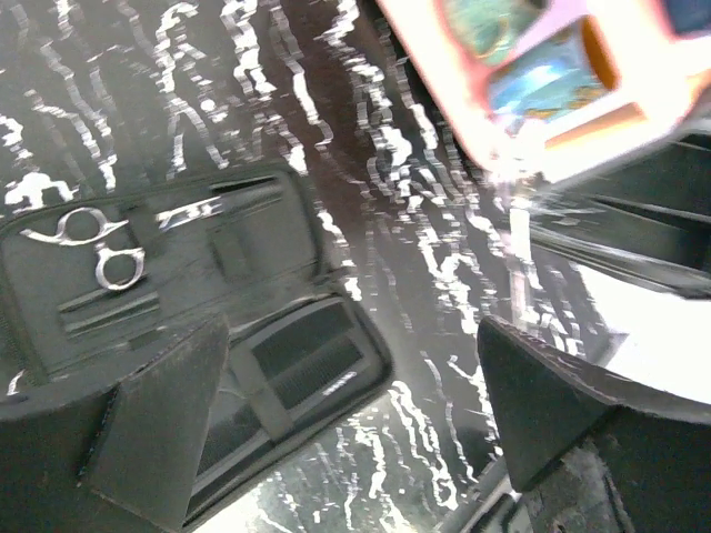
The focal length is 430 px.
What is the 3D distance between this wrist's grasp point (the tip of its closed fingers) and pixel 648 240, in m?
0.126

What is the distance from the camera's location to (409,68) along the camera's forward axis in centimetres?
48.3

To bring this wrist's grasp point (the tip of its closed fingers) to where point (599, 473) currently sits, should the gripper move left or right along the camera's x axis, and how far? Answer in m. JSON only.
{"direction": "right", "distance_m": 0.045}

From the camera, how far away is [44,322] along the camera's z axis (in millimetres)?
252

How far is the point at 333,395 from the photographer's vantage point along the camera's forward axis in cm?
32.2

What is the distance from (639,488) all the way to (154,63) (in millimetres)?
372

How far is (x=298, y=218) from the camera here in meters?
0.361

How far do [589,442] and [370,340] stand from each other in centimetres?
28.0

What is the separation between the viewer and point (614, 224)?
0.579 feet

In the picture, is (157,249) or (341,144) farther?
(341,144)

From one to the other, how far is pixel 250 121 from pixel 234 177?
5.6 centimetres

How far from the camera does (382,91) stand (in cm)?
45.3

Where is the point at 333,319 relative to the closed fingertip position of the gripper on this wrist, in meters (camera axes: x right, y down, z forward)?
(-0.017, 0.020, 0.201)

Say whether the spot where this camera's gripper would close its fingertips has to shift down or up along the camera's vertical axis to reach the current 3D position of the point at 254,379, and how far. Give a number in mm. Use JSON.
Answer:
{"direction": "down", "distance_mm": 57}

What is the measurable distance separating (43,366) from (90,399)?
223 mm

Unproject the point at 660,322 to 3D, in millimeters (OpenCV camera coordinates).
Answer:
(464, 80, 656)

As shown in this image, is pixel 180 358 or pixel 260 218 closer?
pixel 180 358

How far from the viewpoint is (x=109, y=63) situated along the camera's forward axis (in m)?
0.302

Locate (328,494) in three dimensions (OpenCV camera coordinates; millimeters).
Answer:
(-23, 179, 343)

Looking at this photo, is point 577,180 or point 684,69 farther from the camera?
point 684,69

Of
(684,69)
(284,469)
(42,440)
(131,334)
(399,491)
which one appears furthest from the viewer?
(684,69)

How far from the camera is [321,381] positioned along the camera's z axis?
32.3cm

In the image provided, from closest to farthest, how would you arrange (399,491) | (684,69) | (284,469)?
(284,469) < (399,491) < (684,69)

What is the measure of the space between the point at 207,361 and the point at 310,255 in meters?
0.236

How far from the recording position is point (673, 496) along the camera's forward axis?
0.061m

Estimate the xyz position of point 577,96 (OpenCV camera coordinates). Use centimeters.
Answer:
(22.4, -17.8, 43.7)

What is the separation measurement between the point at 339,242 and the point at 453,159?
199mm
